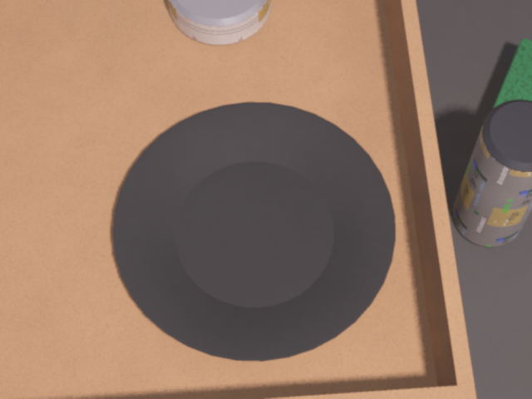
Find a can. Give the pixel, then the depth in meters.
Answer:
(498, 178), 0.700 meters

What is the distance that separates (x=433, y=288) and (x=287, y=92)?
208mm

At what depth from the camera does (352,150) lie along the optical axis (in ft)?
2.67

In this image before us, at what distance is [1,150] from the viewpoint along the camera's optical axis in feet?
2.73

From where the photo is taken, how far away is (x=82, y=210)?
81.1cm

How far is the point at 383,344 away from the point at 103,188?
0.795 feet

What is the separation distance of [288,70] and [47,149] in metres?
0.20

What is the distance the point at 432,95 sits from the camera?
85.6 centimetres

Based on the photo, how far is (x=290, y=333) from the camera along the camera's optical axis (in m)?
0.76

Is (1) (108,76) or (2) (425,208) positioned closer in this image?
(2) (425,208)

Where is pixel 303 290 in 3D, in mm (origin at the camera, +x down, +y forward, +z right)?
(66, 779, 27)

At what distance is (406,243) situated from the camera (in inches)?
31.43

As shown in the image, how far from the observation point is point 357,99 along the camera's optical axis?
85.1 centimetres

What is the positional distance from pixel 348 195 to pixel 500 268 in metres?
0.12

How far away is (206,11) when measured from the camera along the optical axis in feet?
2.77

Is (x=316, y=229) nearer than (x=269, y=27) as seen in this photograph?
Yes

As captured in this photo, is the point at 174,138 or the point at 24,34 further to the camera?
the point at 24,34

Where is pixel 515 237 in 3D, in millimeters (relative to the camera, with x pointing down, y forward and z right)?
(28, 803, 187)
